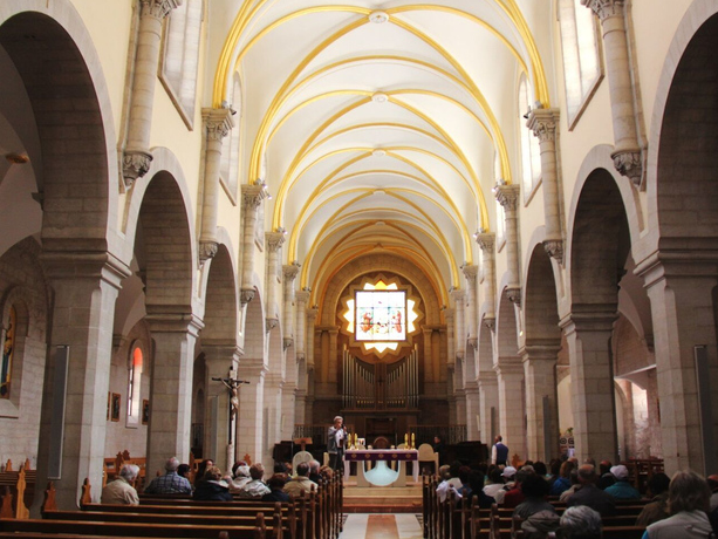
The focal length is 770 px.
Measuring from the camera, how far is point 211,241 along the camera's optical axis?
45.6ft

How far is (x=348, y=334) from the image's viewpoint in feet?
125

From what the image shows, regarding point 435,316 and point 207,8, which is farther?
point 435,316

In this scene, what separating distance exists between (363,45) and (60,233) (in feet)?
39.0

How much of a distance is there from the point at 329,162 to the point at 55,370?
18388 mm

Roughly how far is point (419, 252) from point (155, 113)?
25.6 metres

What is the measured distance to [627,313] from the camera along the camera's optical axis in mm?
21678

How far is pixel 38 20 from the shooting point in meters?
8.10

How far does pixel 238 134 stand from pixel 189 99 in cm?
428

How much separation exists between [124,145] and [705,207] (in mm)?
7323

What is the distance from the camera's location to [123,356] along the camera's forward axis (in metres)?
22.4

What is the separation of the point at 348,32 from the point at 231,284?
263 inches

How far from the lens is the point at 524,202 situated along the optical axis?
57.5 feet

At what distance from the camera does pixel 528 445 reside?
657 inches

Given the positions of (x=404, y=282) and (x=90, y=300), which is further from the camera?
(x=404, y=282)

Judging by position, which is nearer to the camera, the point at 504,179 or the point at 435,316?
the point at 504,179

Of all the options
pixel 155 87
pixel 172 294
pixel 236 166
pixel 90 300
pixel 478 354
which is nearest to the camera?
pixel 90 300

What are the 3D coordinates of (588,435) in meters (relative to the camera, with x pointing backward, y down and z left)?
(-12.51, 2.73, -3.78)

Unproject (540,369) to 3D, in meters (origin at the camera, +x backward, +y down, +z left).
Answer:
(-16.73, 2.20, -3.99)

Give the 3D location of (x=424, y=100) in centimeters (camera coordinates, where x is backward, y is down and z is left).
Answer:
(-2230, -492, -191)

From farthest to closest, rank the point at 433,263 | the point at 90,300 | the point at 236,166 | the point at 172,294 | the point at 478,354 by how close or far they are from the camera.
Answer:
the point at 433,263 → the point at 478,354 → the point at 236,166 → the point at 172,294 → the point at 90,300

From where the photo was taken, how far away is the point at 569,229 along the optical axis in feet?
44.1

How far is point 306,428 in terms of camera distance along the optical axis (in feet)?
113
